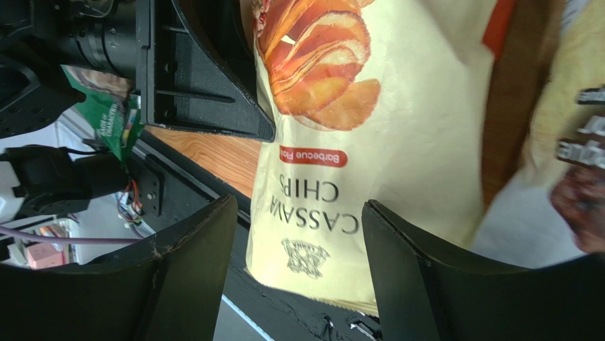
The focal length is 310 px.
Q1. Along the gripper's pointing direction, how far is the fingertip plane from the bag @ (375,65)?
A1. 3.8 cm

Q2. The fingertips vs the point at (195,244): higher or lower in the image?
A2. higher

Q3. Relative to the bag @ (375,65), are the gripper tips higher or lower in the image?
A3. lower

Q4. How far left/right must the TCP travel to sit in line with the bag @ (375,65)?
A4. 3.4 cm right

